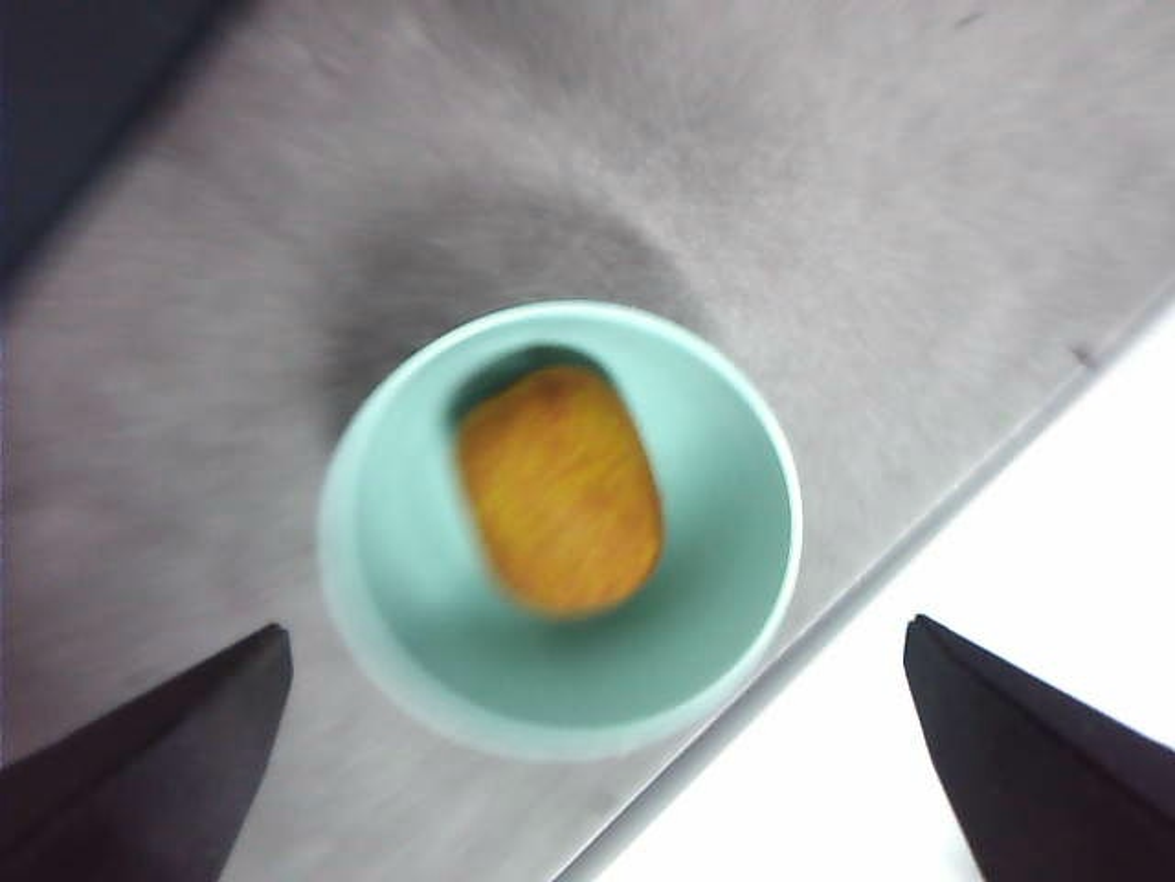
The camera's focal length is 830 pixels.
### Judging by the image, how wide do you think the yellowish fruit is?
52 millimeters

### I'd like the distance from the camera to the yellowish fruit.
225 millimeters

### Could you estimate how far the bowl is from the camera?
235 millimeters

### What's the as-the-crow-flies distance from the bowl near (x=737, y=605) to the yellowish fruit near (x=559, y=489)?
61 millimeters

